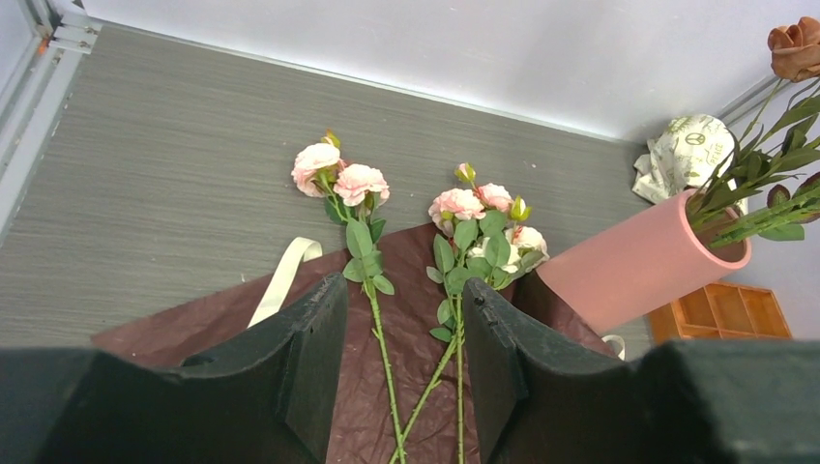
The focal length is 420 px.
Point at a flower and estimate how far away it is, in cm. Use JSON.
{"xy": [795, 39], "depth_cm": 30.9}
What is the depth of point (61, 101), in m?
0.533
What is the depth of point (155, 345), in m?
0.440
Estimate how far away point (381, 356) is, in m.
0.509
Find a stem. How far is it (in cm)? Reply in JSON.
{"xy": [368, 282], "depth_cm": 52.5}
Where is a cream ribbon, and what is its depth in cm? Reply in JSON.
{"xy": [303, 250], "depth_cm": 52.4}
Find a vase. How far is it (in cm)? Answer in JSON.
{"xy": [644, 263], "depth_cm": 42.7}
